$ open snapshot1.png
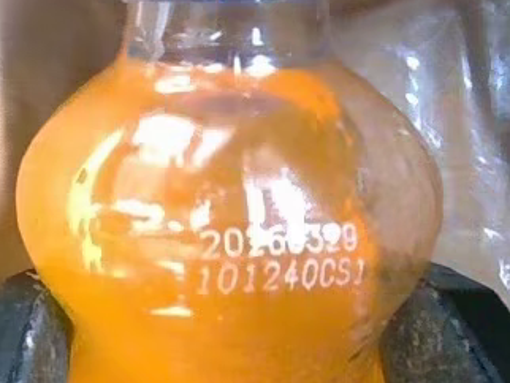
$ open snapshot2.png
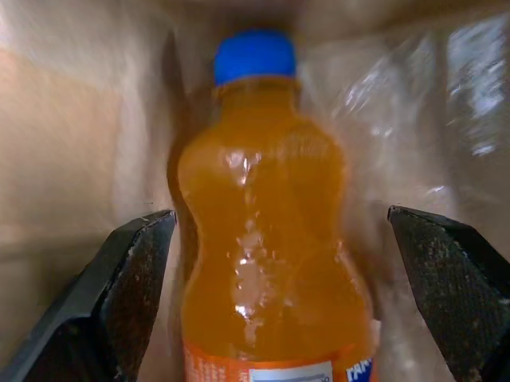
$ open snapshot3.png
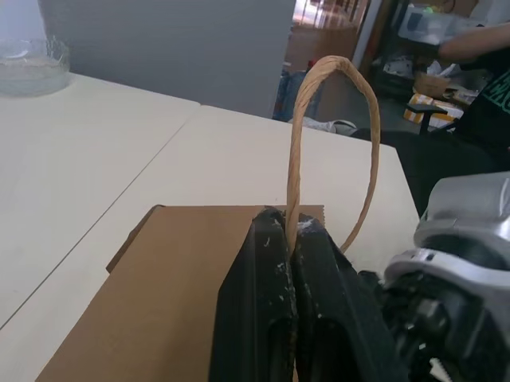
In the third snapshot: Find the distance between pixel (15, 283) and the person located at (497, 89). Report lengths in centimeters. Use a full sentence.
The distance from pixel (15, 283) to the person located at (497, 89) is 121.9 centimeters.

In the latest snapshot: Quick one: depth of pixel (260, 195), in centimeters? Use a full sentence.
Relative to the camera, pixel (260, 195) sits at a depth of 42.7 centimeters.

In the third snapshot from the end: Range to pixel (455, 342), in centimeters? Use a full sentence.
Along the camera's viewing axis, pixel (455, 342) is 7.8 centimeters out.

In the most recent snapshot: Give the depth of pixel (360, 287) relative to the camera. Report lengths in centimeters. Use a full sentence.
From where the picture was taken, pixel (360, 287) is about 6.3 centimeters away.

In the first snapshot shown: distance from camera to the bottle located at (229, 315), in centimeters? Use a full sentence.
As far as I can tell, the bottle located at (229, 315) is 7.5 centimeters from the camera.

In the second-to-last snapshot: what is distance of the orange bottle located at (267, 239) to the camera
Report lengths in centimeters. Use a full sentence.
Looking through the camera, the orange bottle located at (267, 239) is about 8.6 centimeters away.

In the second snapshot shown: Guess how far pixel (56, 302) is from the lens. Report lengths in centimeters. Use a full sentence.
Along the camera's viewing axis, pixel (56, 302) is 6.0 centimeters out.

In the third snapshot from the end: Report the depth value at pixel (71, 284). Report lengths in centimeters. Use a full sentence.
Looking through the camera, pixel (71, 284) is about 7.7 centimeters away.

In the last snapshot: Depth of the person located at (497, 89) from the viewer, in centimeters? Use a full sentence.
The estimated depth of the person located at (497, 89) from the camera is 93.9 centimeters.

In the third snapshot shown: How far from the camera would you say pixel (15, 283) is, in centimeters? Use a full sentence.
Relative to the camera, pixel (15, 283) sits at a depth of 27.4 centimeters.

